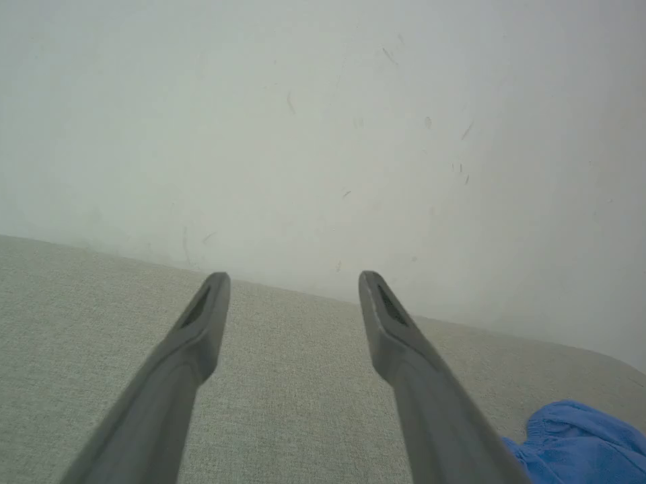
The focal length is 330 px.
Please report the distance between the lens and the point at <241, 246>. Use mm. Reply in plain English. The camera is 551 mm from the point at <241, 246>.
Please report the distance between the lens and the point at <118, 357>. Use mm. Reply in plain English. The camera is 254 mm from the point at <118, 357>.
Please report the distance between the lens and the point at <63, 420>. Use mm. Reply in plain English. The camera is 198 mm from the point at <63, 420>.
Please report the distance between the lens and the point at <535, 281>. Use mm. Reply in plain English. The camera is 632 mm from the point at <535, 281>.
Please report the distance between the lens and the point at <489, 102>. Use mm. Reply in plain English. The camera is 489 mm from the point at <489, 102>.
Please report the distance between the lens and the point at <363, 42>. Use mm. Reply in plain English. The camera is 440 mm from the point at <363, 42>.
